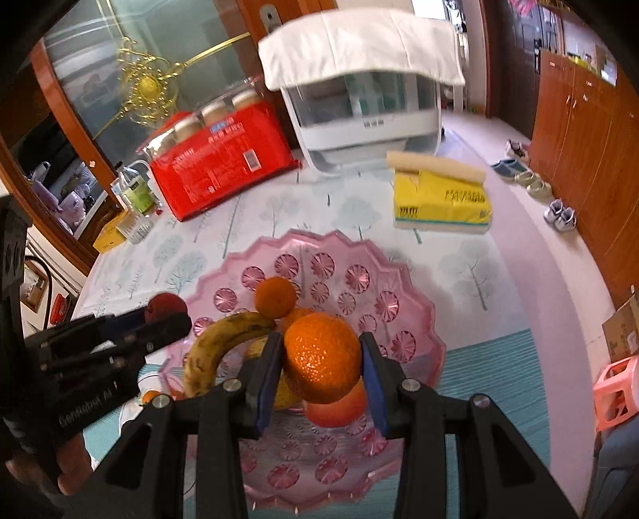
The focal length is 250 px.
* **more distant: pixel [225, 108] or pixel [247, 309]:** pixel [225, 108]
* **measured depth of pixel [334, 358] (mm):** 103
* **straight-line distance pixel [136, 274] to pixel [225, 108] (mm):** 408
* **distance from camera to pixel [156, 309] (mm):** 148
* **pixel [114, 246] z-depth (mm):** 566
